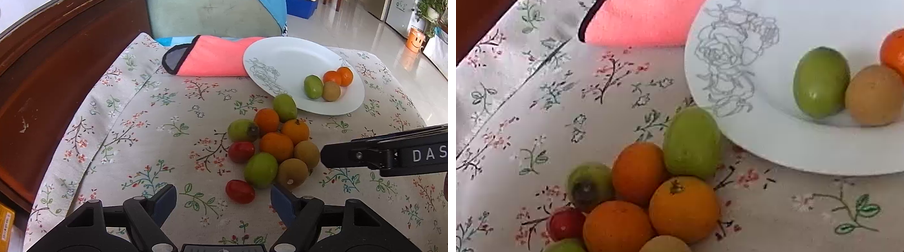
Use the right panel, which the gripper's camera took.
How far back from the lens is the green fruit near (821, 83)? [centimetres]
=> Approximately 22 centimetres.
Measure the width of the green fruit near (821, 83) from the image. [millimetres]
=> Around 26 millimetres, I'd say.
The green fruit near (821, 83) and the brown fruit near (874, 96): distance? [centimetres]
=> My estimate is 3 centimetres.
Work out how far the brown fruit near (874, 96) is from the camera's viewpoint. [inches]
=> I'd say 8 inches.
